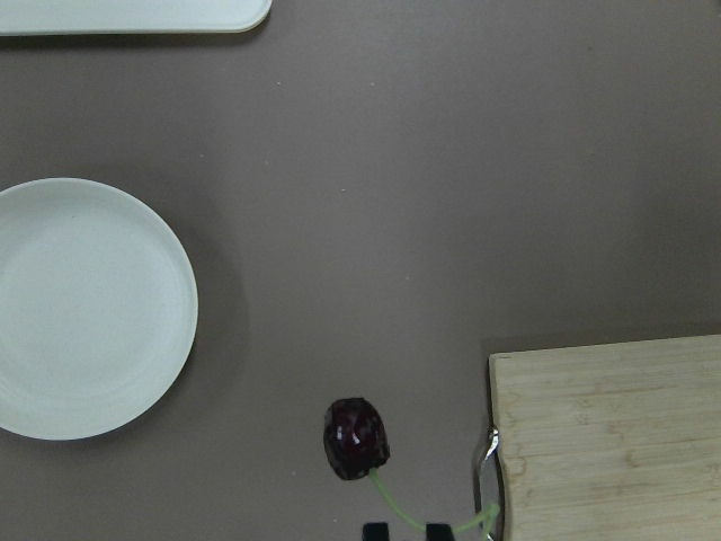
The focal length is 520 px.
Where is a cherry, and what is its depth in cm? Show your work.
Pixel: (354, 434)
Edge pixels: (345, 399), (364, 476)
Apparent span = sqrt((364 - 345)^2 + (476 - 399)^2) = 79 px
True span ≈ 3.0 cm
Distance from the camera = focal length * true span / apparent span = 520 * 3.0 / 79 = 19.7 cm
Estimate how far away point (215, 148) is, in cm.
43.4
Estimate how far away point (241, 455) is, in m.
0.428
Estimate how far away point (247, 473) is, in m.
0.427
